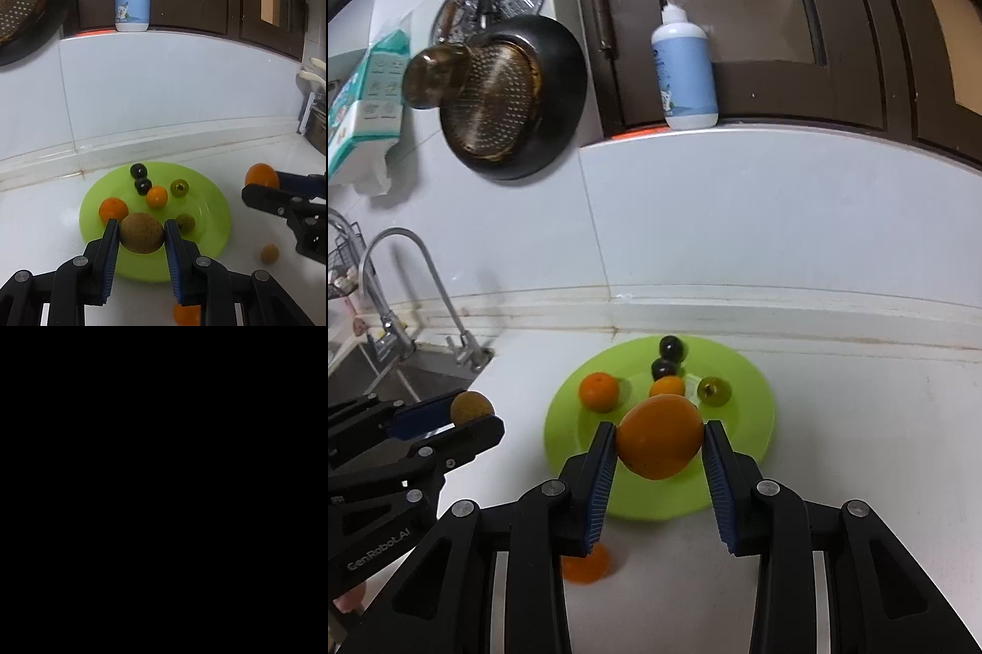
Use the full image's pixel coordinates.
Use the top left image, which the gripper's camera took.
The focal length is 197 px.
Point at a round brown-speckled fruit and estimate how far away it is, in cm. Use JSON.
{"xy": [141, 236], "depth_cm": 10.3}
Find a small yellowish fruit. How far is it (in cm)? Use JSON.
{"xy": [269, 253], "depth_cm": 20.3}
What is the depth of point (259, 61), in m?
0.341
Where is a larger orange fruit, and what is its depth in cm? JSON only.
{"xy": [113, 209], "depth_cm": 25.2}
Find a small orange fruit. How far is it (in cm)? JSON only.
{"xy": [156, 197], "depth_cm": 27.8}
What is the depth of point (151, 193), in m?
0.281
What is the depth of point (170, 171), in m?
0.341
